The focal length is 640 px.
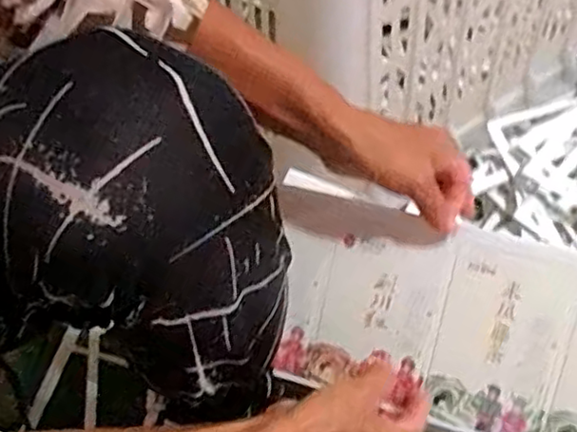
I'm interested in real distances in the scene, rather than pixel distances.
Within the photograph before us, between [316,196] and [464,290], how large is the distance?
137 mm

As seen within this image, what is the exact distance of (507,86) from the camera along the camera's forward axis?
30.95 inches

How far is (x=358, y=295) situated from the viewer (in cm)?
51.3

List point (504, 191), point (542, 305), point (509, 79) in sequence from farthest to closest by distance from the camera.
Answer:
point (509, 79)
point (504, 191)
point (542, 305)

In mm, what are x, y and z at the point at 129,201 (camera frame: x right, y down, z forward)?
(-56, -5, 232)

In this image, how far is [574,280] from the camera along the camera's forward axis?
45.3 cm

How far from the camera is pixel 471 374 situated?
48.6cm

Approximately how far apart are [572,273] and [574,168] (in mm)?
266

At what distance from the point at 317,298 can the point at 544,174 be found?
0.292m

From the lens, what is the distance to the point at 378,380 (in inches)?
16.94

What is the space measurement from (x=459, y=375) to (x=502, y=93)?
425mm

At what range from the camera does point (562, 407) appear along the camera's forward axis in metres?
0.467

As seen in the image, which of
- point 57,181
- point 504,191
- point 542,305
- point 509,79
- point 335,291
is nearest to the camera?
point 57,181

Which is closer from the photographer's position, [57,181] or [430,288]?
[57,181]

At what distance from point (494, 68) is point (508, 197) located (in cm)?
19.8

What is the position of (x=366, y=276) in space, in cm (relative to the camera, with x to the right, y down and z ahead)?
(6.3, 4.9, 51.0)

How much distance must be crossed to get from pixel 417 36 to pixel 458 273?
0.729 feet

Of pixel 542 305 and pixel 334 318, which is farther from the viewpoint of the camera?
pixel 334 318

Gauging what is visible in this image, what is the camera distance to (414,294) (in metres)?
0.498

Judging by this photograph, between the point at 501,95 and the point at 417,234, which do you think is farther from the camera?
the point at 501,95

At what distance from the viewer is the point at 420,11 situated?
557 mm

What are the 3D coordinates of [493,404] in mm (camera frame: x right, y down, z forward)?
(159, 146, 482)

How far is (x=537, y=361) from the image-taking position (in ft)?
1.540
